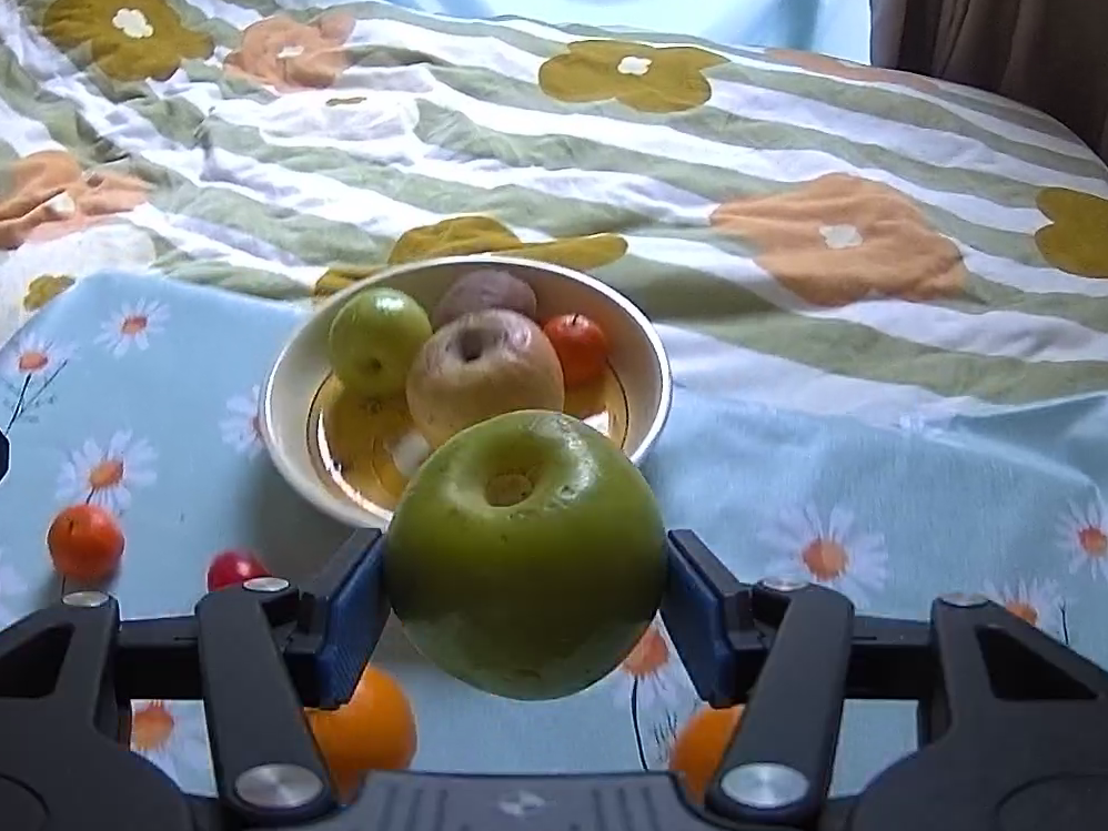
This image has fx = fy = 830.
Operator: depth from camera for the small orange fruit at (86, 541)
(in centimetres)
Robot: 33.6 centimetres
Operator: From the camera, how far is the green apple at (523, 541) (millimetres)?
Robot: 115 millimetres
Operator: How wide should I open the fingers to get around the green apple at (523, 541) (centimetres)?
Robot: 4.2 centimetres
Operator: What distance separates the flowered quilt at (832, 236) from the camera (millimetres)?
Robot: 851 millimetres
